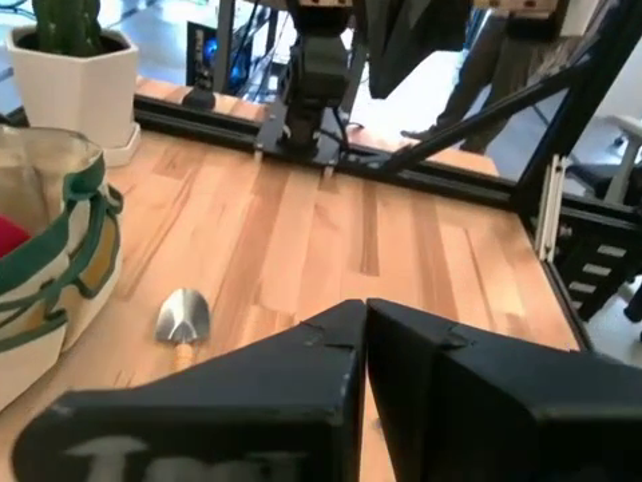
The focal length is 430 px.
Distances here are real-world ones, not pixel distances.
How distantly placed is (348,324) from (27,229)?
38.4cm

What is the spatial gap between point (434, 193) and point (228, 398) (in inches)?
26.29

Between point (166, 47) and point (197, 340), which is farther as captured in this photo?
point (166, 47)

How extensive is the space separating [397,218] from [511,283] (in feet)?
0.557

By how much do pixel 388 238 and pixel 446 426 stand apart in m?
0.508

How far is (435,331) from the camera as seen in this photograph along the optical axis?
72 millimetres

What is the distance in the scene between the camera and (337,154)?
664mm

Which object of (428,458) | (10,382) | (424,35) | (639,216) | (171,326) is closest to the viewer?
(428,458)

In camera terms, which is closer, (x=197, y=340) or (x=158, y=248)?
(x=197, y=340)

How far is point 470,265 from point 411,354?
513mm

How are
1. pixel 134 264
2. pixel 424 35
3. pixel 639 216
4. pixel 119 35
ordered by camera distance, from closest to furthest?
1. pixel 424 35
2. pixel 134 264
3. pixel 119 35
4. pixel 639 216

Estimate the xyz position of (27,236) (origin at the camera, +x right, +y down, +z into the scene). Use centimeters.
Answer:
(-20.2, -0.3, 29.7)

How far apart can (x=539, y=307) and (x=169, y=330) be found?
422mm

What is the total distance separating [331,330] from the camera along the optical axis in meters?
0.075

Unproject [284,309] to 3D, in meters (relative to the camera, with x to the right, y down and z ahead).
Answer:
(-0.037, 0.069, 0.436)

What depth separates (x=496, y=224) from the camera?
65.0cm

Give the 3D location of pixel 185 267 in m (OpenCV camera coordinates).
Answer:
(-0.142, 0.027, 0.454)

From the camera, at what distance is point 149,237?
477 mm

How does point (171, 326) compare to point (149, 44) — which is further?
point (149, 44)

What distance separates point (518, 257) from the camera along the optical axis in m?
0.592

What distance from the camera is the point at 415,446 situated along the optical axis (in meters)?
0.074

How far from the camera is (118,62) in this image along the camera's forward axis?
0.495 m

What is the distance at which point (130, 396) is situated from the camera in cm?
4.1
